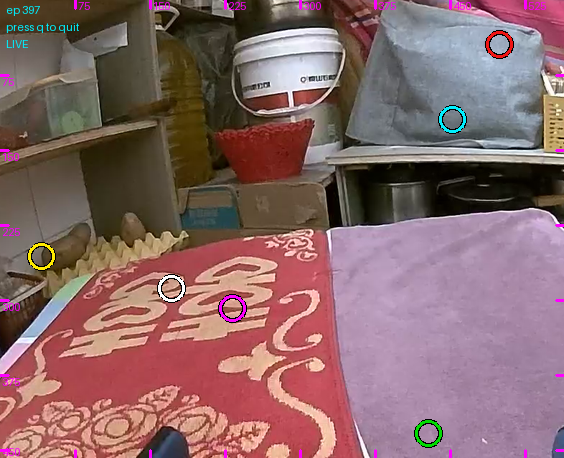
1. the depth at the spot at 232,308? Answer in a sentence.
The camera sees the spot at 232,308 at a depth of 0.434 m.
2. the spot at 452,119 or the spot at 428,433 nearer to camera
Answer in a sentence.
Between the spot at 452,119 and the spot at 428,433, the one closer to the camera is the spot at 428,433.
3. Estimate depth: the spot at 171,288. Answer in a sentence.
The distance between the lens and the spot at 171,288 is 0.516 m.
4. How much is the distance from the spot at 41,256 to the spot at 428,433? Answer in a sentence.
In the real scene, the spot at 41,256 and the spot at 428,433 are separated by 0.922 m, point to point.
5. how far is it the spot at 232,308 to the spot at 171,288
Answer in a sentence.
The distance of the spot at 232,308 from the spot at 171,288 is about 0.118 m.
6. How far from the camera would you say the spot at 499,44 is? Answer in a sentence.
The picture puts the spot at 499,44 at a depth of 0.855 m.
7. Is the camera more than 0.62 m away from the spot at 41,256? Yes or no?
Yes
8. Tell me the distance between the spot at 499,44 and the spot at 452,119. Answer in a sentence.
The distance of the spot at 499,44 from the spot at 452,119 is about 0.214 m.
